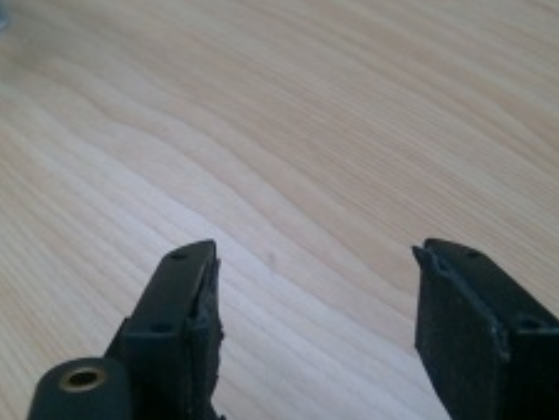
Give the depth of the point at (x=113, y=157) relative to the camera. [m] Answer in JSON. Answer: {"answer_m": 0.207}
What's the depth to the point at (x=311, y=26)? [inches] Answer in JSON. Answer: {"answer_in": 10.9}
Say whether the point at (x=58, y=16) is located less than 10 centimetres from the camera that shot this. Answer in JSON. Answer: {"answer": false}
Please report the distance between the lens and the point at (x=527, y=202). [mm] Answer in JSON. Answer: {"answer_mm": 207}
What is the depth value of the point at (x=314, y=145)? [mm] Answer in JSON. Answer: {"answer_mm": 220}
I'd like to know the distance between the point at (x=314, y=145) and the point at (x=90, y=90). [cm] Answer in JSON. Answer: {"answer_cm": 9.9}
